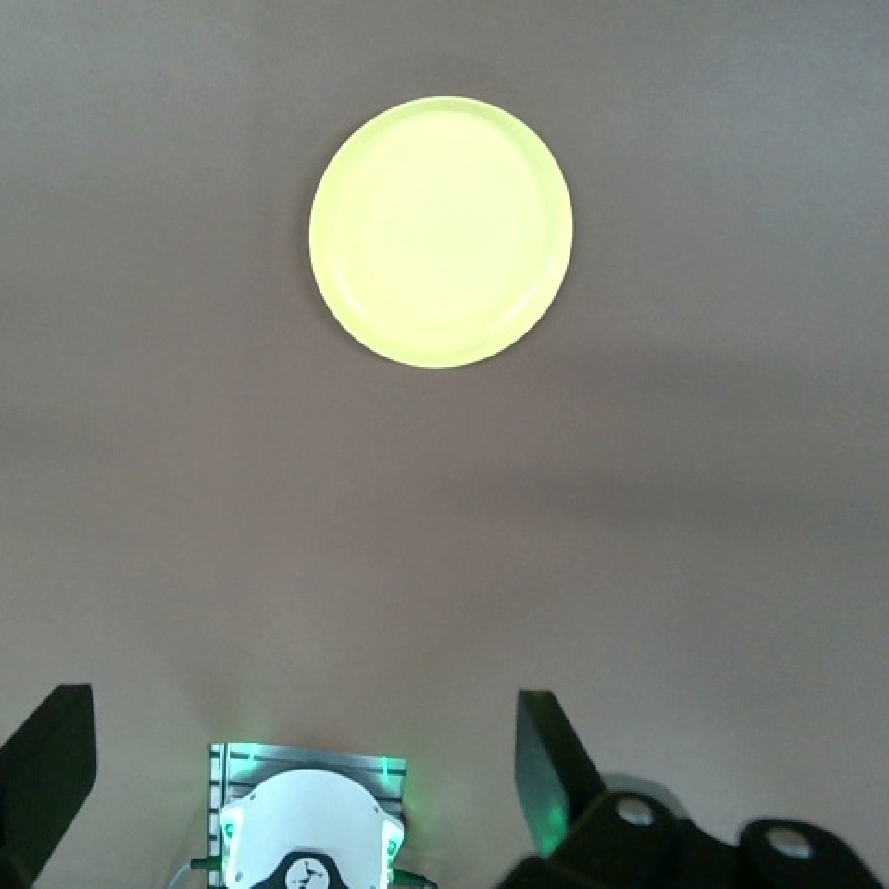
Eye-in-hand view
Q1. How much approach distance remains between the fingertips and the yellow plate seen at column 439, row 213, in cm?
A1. 37.0

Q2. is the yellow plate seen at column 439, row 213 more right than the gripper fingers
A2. Yes.

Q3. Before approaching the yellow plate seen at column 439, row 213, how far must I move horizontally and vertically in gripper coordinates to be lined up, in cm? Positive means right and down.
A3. [7.1, -18.5]

